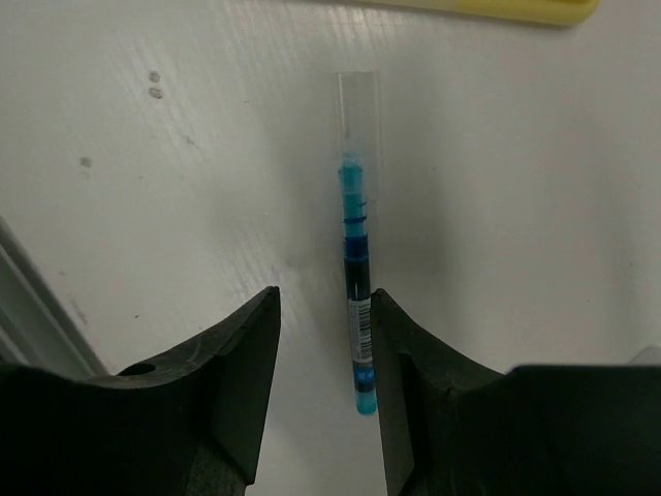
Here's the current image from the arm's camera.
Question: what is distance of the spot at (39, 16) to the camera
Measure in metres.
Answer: 0.131 metres, roughly.

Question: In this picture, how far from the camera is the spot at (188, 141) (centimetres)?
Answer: That's 14.4 centimetres.

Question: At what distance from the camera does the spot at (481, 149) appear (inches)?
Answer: The camera is 5.5 inches from the spot at (481, 149).

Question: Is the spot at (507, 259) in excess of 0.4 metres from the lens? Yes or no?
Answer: no

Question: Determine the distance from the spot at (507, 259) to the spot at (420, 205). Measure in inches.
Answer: Approximately 1.6 inches.

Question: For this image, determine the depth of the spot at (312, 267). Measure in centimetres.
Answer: The depth is 16.1 centimetres.

